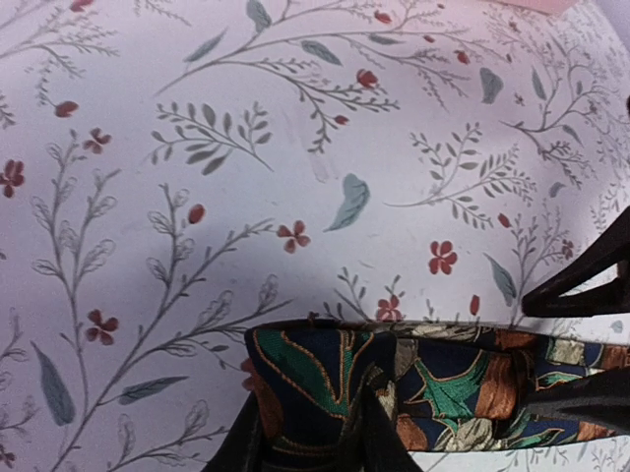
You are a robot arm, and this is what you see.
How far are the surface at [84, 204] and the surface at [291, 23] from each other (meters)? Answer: 0.131m
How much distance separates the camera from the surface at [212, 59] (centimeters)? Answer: 13.6cm
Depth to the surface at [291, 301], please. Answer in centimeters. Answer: 12.5cm
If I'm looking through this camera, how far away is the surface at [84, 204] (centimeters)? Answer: 11.2cm
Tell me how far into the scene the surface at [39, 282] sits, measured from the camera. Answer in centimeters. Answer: 10.2cm
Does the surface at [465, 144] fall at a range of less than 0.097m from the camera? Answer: No
